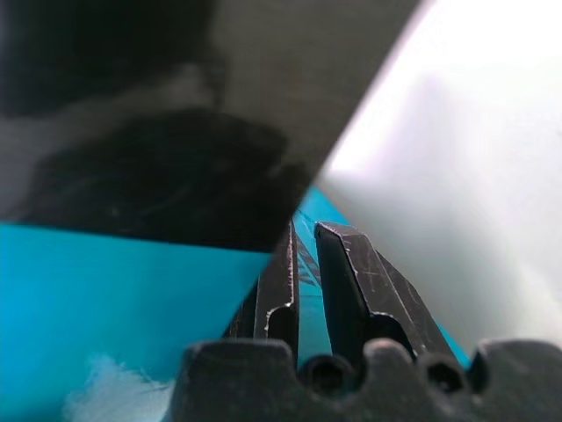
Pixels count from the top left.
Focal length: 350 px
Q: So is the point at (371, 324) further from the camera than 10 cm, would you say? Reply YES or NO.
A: NO
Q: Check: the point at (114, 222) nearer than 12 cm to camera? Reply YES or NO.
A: YES
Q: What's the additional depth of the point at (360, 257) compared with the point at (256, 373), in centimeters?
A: around 2.2 cm
